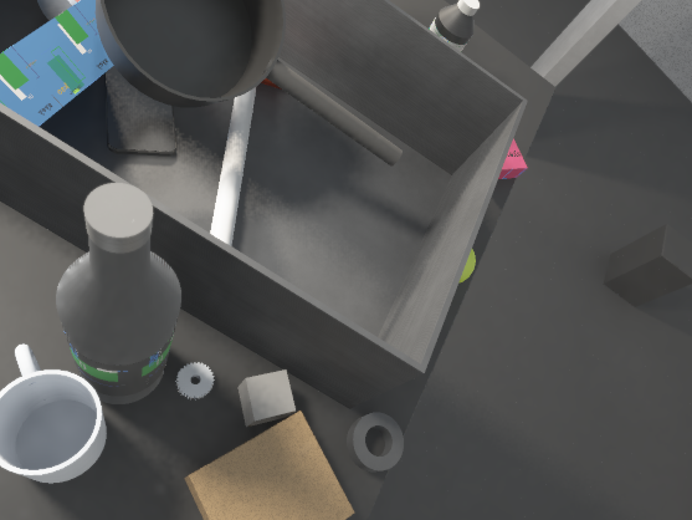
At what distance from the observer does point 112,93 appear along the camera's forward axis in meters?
0.608

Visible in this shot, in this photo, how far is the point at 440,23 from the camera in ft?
2.559

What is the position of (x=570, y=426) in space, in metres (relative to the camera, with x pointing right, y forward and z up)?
(0.792, 1.756, -0.583)

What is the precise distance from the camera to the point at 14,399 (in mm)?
389

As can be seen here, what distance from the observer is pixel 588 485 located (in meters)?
1.678

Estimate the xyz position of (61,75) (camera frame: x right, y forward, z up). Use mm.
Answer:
(-273, 500, 177)

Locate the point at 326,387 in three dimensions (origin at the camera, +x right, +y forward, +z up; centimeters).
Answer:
(-2.1, 53.9, -13.6)

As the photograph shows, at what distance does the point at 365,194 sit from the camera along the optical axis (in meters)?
0.694

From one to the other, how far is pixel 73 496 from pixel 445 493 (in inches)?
50.12

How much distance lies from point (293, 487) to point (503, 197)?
54.3 cm

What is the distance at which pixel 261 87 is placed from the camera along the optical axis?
0.707 metres

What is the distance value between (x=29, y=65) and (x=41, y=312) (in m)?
0.229

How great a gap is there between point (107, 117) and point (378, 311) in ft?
1.271

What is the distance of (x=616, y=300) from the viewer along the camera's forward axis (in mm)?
2114

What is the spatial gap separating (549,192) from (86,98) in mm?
2048

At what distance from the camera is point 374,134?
0.566 m

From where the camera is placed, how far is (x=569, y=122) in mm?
2535

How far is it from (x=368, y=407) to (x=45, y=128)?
1.545 ft
